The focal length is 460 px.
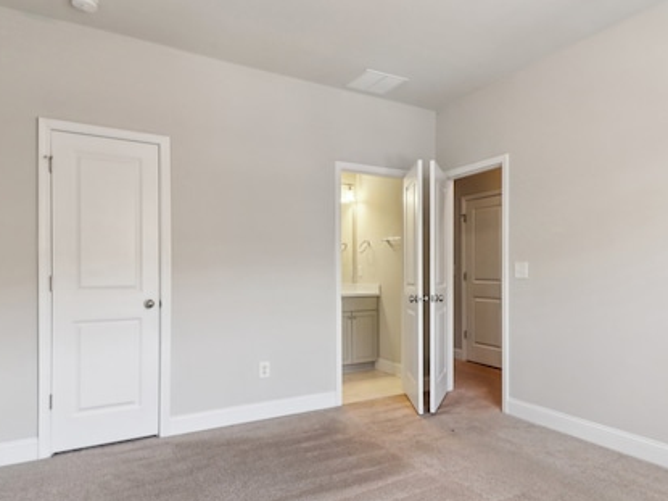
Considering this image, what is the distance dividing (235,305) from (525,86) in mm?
2770

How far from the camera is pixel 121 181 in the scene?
3.28 meters

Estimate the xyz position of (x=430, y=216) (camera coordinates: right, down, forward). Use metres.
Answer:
(0.82, -0.27, 3.79)

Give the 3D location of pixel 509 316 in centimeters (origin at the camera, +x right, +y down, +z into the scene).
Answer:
(141, 53, 352)

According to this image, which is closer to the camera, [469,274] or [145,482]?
[145,482]

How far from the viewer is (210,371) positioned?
11.3 feet

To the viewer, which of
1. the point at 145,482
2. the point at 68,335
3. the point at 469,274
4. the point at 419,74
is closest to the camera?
the point at 145,482

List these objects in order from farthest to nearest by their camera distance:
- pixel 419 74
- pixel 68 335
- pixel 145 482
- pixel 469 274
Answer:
pixel 469 274 > pixel 419 74 > pixel 68 335 > pixel 145 482

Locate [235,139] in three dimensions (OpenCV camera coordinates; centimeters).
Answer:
(-71, -82, 364)

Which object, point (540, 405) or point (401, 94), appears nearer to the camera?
point (540, 405)

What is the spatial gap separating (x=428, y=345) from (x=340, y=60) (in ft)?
8.02

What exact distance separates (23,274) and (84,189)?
0.63 metres

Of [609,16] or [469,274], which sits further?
[469,274]

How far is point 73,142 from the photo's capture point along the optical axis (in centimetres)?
318

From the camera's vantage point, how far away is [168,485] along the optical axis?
2.50 meters

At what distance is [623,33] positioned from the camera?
280 cm

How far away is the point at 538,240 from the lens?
3333 millimetres

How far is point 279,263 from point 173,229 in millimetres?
802

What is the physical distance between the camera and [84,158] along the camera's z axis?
3.21 m

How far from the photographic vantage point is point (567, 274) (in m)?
3.09

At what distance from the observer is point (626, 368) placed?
105 inches

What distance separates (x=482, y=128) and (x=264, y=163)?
6.06 ft

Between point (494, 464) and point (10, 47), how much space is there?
3793 mm
